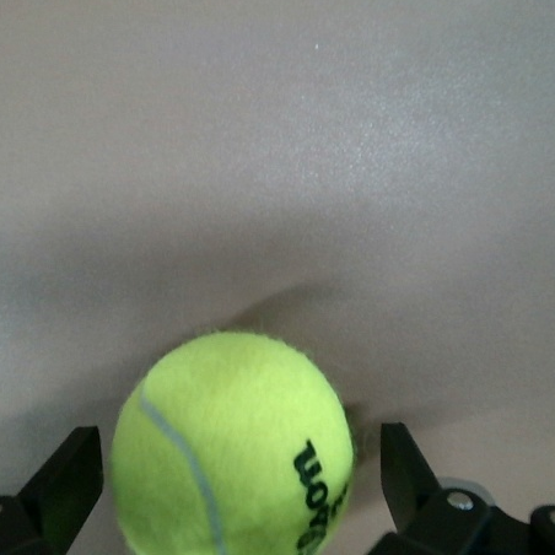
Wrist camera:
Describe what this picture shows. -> A yellow-green tennis ball sits on a plain greyish surface between two black gripper fingers.
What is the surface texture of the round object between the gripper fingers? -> It has a fuzzy, felt-like surface.
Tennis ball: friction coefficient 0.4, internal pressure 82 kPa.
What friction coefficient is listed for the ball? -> The listed friction coefficient is 0.4.
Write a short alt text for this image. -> Tennis ball between the black fingers of a gripper, seen from above.
